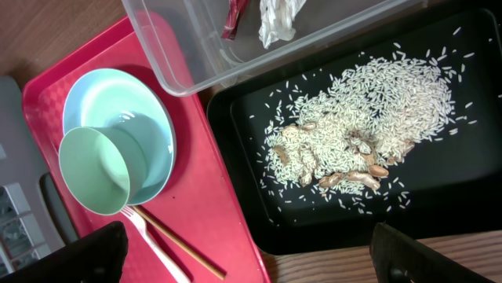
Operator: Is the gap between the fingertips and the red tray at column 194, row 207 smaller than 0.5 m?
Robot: yes
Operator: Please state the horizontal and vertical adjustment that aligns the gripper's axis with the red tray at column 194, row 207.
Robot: 0.074 m to the left, then 0.151 m down
